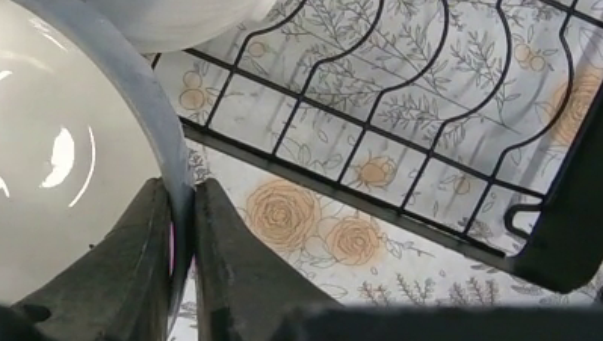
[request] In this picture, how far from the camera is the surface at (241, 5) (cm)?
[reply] Depth: 23.9 cm.
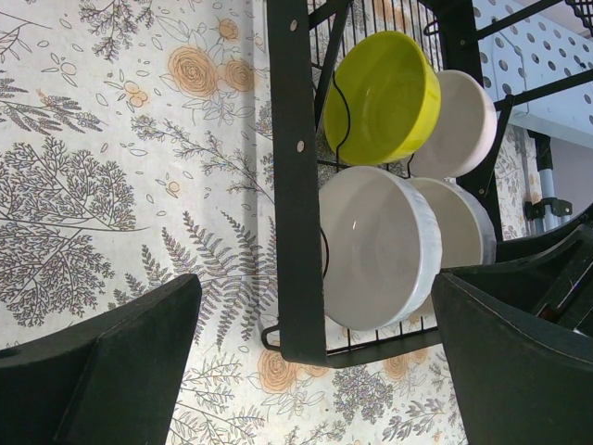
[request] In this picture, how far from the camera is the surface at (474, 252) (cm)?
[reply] Depth: 28.7 cm.
